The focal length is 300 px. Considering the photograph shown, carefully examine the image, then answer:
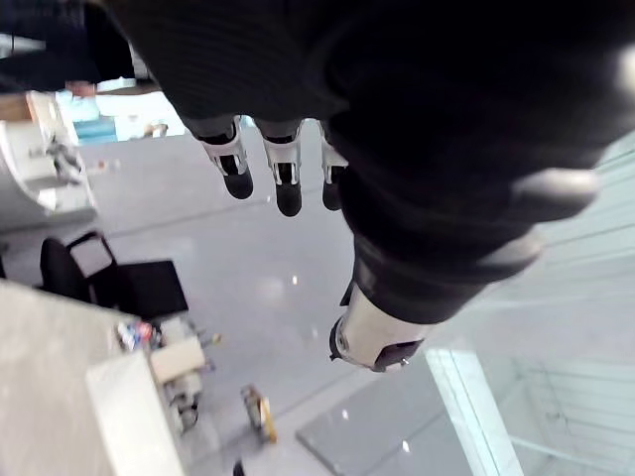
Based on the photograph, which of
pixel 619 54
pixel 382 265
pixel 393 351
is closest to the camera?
pixel 619 54

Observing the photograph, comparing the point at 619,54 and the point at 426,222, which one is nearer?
the point at 619,54

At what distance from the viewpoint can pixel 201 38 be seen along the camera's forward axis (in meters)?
0.061

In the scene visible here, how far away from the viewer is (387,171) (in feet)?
0.206

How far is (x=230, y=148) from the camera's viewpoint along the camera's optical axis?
143 mm

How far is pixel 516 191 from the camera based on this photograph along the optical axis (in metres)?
0.060

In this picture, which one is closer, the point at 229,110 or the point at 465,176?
the point at 465,176

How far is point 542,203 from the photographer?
61 mm

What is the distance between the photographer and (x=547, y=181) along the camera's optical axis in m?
0.060

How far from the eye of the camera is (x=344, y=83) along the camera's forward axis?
62 millimetres

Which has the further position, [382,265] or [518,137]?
[382,265]

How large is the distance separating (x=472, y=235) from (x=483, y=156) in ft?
0.076

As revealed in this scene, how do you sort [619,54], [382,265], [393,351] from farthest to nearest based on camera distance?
[393,351] > [382,265] > [619,54]

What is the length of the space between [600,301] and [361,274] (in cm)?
187.7

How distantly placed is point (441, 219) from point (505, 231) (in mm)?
17

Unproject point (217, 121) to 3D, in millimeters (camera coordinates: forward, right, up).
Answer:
(100, -36, 42)

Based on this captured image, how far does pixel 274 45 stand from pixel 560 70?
50 mm

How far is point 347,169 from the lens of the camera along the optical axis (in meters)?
0.085

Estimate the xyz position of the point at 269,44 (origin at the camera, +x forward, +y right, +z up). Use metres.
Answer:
(0.061, -0.011, 0.041)

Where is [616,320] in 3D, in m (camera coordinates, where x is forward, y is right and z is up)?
(1.373, 1.330, -0.335)

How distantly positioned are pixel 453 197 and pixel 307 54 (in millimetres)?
42

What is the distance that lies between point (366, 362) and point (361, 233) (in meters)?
0.125

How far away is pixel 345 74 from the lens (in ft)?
0.197
